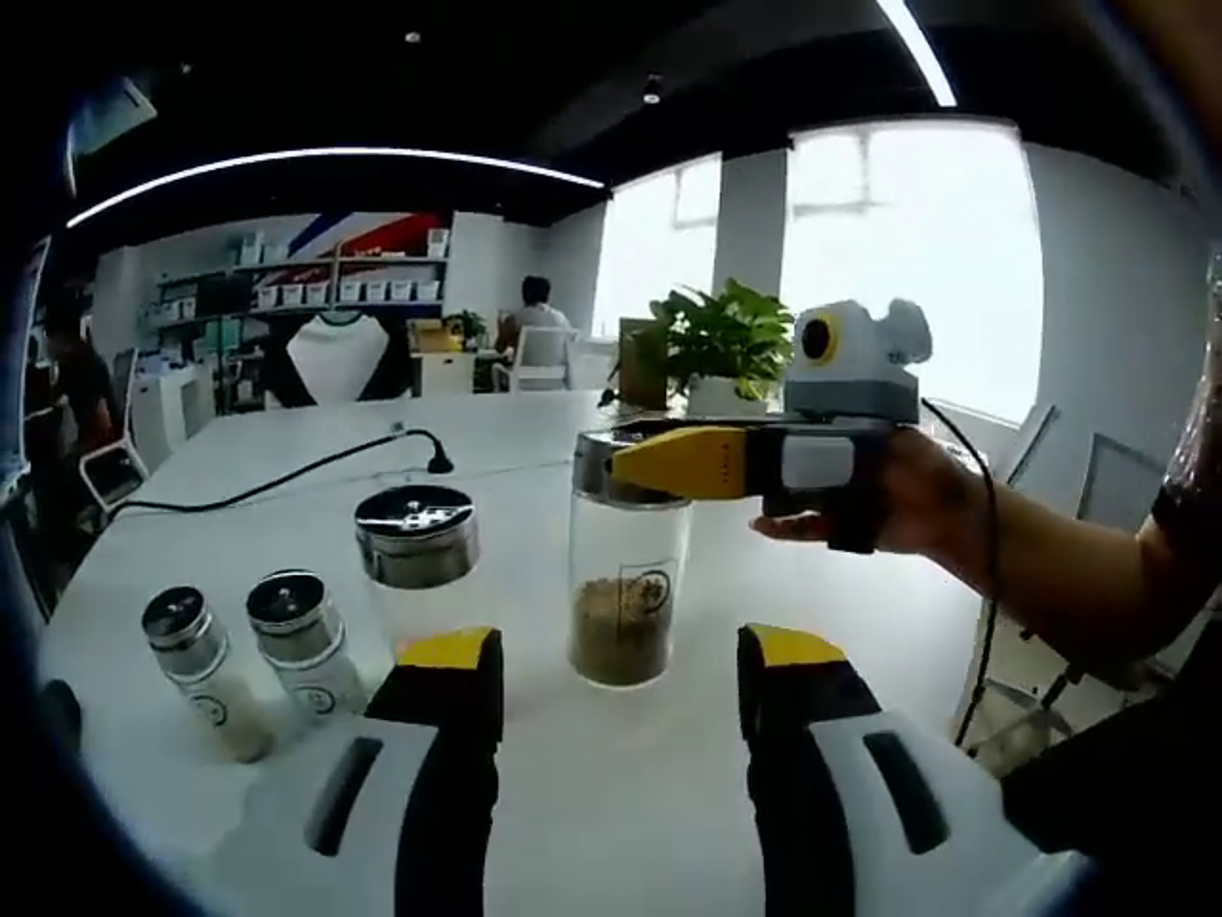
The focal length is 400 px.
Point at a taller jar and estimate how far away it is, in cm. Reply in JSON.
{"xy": [625, 526], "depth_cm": 15.7}
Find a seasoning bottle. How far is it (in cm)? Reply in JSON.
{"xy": [325, 663], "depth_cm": 12.1}
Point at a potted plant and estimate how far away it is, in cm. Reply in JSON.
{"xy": [728, 354], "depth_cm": 86.0}
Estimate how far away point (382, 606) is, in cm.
13.9
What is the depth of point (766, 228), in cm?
243.4
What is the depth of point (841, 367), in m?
0.187
